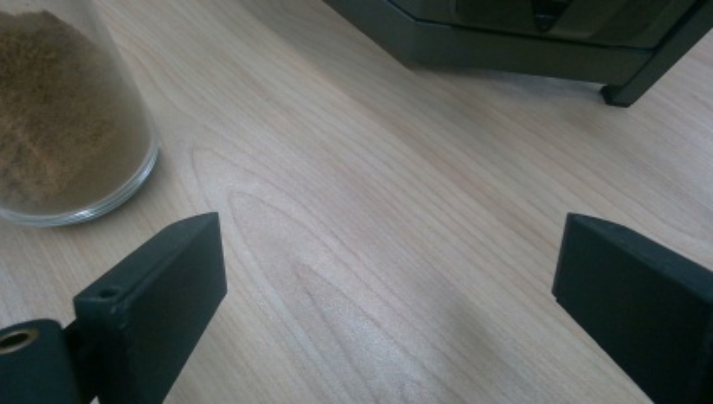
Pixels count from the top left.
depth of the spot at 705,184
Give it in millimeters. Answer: approx. 132 mm
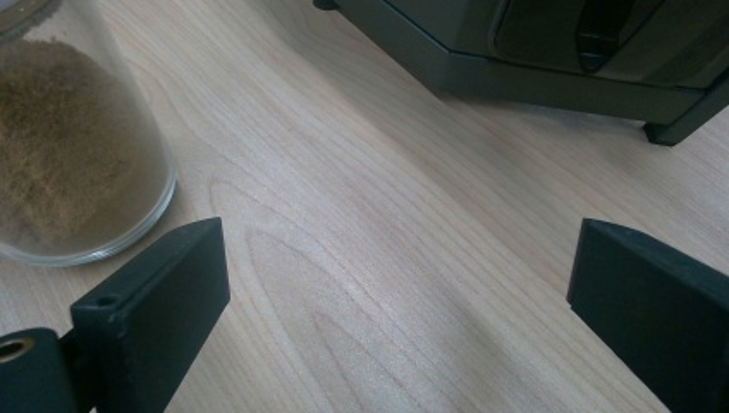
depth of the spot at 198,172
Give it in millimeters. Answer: approx. 111 mm
